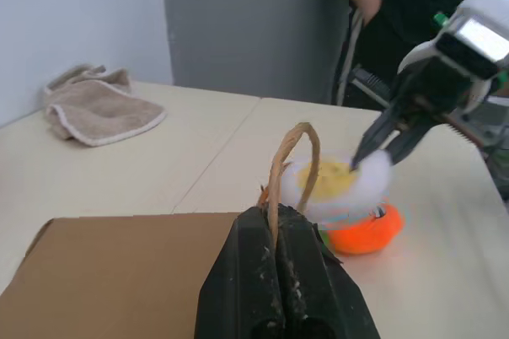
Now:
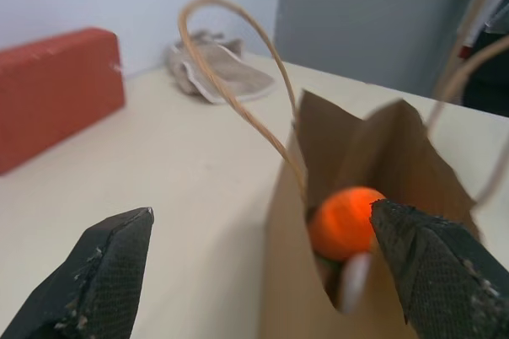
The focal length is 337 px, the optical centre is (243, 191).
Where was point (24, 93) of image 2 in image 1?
out of view
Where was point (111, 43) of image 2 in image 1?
out of view
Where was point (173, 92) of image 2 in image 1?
[48, 140]
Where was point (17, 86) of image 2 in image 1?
out of view
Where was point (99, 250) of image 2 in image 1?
on the gripper
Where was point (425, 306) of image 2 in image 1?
on the gripper
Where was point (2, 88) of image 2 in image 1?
out of view
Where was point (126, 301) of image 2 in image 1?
on the gripper
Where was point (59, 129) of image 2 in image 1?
out of view
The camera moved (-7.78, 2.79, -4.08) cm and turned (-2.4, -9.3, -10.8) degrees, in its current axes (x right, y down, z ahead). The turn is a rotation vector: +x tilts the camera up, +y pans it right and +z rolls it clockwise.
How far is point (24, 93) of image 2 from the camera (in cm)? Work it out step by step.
In image 1: out of view, so can't triangulate
Depth ≈ 41.9 cm
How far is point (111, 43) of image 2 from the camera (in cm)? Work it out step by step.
In image 1: out of view, so can't triangulate
Depth ≈ 51.4 cm
